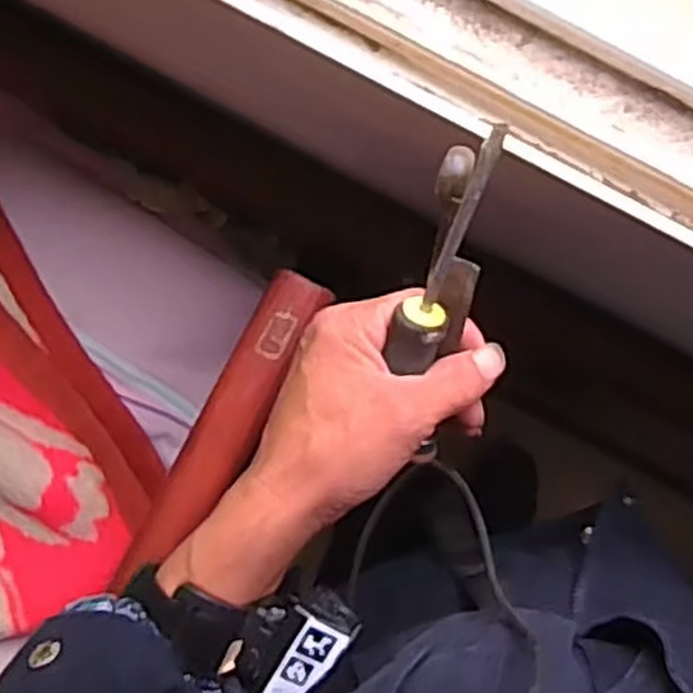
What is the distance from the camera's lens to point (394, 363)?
401 mm

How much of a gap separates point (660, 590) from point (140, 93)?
0.546 metres

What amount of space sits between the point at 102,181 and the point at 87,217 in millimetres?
35

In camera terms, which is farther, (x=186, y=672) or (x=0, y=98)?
(x=0, y=98)

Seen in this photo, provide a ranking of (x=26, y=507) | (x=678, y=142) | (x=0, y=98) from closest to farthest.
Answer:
(x=678, y=142) < (x=26, y=507) < (x=0, y=98)

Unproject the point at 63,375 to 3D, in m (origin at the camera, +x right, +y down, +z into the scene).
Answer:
(-0.228, 0.024, 0.728)

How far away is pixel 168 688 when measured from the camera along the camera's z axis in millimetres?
374

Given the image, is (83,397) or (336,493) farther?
(83,397)

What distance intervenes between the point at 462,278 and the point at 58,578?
0.478 m

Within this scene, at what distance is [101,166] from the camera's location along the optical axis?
0.768 meters

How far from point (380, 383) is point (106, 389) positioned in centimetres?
39.9

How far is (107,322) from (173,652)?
1.367 feet

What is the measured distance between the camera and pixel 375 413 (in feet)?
1.256

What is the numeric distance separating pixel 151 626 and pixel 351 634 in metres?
0.089

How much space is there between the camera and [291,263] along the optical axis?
801mm

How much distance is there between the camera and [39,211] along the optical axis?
755 millimetres

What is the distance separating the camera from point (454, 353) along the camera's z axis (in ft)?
1.353

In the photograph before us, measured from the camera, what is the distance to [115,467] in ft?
2.365

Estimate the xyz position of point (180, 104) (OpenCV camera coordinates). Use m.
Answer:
(-0.134, -0.197, 0.726)

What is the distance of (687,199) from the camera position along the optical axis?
42.1 centimetres

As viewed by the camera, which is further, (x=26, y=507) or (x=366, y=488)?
(x=26, y=507)

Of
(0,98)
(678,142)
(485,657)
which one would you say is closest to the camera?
(485,657)

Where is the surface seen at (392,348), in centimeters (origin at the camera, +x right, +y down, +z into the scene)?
(2.1, 0.1, 40.2)
